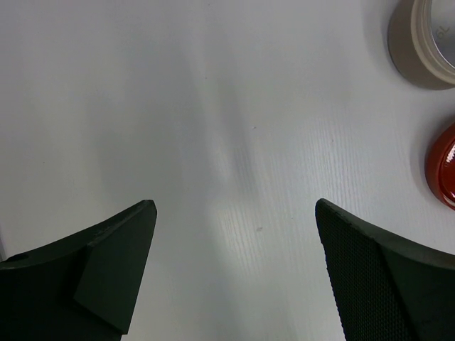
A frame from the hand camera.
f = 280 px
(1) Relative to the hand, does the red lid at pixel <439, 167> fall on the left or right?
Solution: right
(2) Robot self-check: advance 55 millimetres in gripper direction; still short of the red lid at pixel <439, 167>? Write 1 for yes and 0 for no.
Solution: 1
